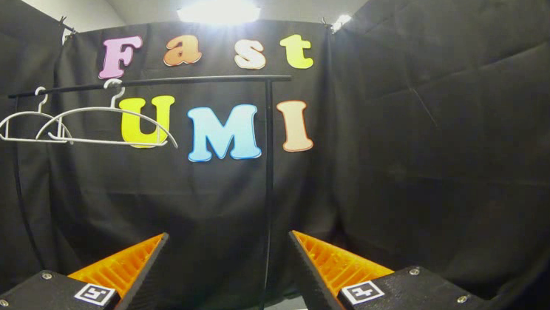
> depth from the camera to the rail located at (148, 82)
50.3 cm.
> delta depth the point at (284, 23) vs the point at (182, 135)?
19.7 cm.
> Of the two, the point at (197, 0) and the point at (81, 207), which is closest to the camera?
The point at (81, 207).
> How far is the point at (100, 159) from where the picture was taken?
97.1 cm.
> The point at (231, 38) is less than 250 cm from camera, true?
Yes.
